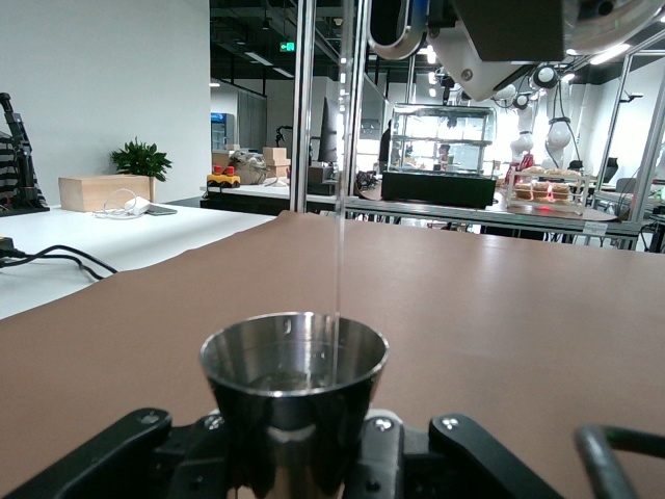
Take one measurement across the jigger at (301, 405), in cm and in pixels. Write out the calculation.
Actual size ≈ 4.6 cm
Opposite edges: (218, 405), (368, 405)
Size in the image = 368 - 218 = 150 px
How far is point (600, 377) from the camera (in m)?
0.398
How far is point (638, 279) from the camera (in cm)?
75.9
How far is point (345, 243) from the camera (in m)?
0.907
